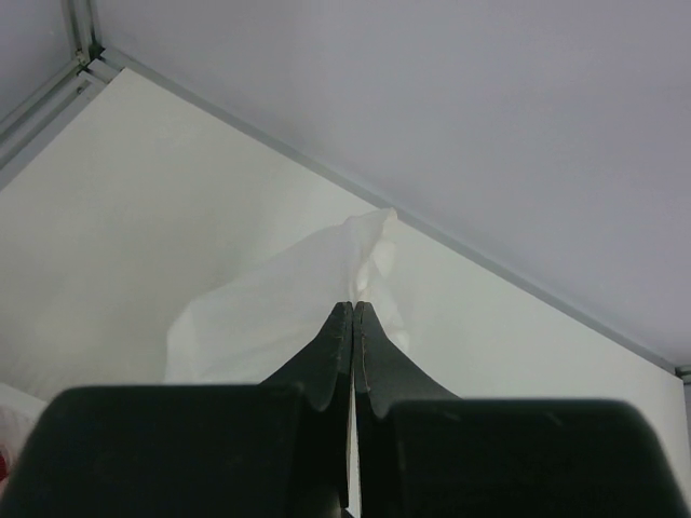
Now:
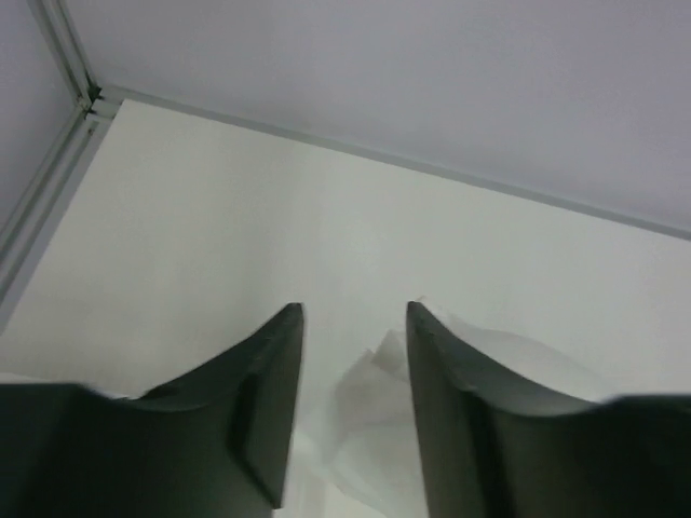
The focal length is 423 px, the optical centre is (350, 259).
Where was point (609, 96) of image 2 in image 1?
[597, 203]
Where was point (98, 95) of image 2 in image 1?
[99, 55]
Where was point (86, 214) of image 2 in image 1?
[48, 174]
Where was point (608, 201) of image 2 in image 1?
[572, 296]
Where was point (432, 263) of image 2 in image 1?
[389, 316]
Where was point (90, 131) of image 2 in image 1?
[79, 89]
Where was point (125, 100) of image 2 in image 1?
[126, 69]
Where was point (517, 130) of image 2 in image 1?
[505, 208]
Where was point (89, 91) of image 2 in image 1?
[90, 47]
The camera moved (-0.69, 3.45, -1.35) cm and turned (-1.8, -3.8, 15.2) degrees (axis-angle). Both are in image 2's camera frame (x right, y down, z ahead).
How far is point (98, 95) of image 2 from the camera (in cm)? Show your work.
Match in image 1: (99, 55)
Lens distortion: small
Without the rotation = (99, 55) rotated by (1.8, 3.8, -15.2) degrees = (88, 115)
Disparity in y = 115 - 95 = 20 px
Pixels from centre = 115 - 259 = -144 px
Depth = (focal length × move down - pixels from centre × move ahead) / disparity = (423 × 3.45 - (-144) × (-1.35)) / 20 = (1459.35 - 194.4) / 20 = 1264.95 / 20 = 63.2 cm
